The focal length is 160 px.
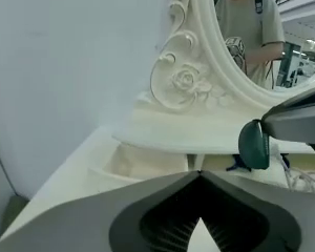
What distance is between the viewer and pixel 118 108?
456 mm

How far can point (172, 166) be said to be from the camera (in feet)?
1.04

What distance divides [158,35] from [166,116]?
200 mm

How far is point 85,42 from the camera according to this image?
1.269 feet

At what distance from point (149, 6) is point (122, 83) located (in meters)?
0.21

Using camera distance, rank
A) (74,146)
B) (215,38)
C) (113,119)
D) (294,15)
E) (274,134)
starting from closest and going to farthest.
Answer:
1. (274,134)
2. (215,38)
3. (113,119)
4. (74,146)
5. (294,15)

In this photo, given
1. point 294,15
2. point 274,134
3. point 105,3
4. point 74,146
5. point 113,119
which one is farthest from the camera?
point 294,15

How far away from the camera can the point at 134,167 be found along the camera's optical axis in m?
0.35

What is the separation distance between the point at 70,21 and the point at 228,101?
47.4 cm

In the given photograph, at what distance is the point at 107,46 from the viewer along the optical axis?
38.0 cm

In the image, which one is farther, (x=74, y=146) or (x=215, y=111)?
(x=74, y=146)

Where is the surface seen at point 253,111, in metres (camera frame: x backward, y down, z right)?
(-0.352, -0.028, 0.240)

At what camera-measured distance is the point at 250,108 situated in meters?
0.35

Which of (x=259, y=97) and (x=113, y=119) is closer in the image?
(x=259, y=97)

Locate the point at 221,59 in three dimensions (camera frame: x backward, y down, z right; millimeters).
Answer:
(-305, -145, 136)

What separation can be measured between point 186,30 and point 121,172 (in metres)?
0.33

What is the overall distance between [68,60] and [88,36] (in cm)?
9.7

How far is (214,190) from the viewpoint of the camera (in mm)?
89

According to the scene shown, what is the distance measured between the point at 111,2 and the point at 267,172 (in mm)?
513

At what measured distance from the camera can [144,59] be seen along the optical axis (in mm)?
376

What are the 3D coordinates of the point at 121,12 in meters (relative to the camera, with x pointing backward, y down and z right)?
(-0.331, -0.268, -0.103)

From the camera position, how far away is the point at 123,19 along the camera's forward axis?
0.34 meters

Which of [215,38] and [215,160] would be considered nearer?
[215,38]
